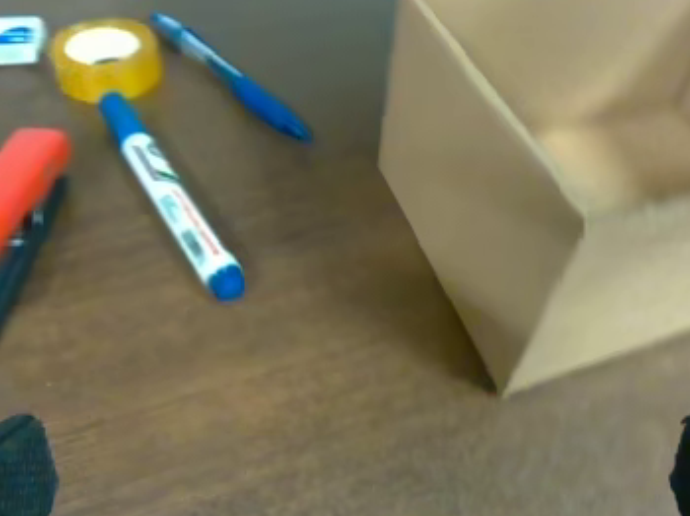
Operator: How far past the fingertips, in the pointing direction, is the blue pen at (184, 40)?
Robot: Looks like 307 mm.
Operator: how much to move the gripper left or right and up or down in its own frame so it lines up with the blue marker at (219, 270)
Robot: To center the blue marker at (219, 270) on the tool axis, the gripper moves 61 mm left and 60 mm down.
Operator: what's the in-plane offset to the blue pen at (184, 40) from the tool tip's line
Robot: The offset is 108 mm left and 3 mm up.
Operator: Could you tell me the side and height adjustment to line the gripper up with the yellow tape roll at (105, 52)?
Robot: Shift it 142 mm left and 3 mm up.
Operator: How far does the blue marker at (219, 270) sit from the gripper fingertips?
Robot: It measures 176 mm.
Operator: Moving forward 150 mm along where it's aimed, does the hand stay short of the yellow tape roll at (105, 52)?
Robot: yes
